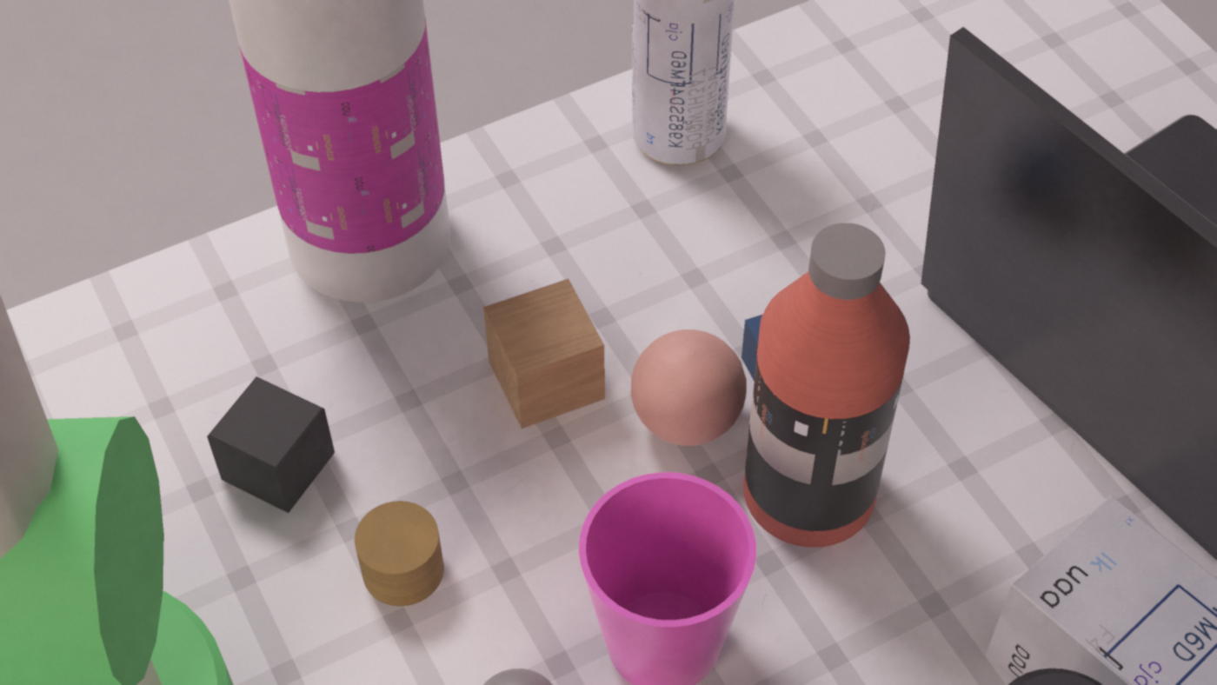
Measured from the camera, the cup @ (666,575) is 80.5 centimetres away.
The depth at the block @ (545,353) is 84.6 centimetres.
The photo places the bottle @ (825,393) at a depth of 73.2 centimetres.
The depth at pixel (523,548) is 83.3 centimetres.
Pixel (786,508) appears at a camera distance of 81.2 centimetres.
The estimated depth of pixel (991,318) from the camera is 87.5 centimetres.
The camera's distance to pixel (1206,35) comes out to 235.8 centimetres.
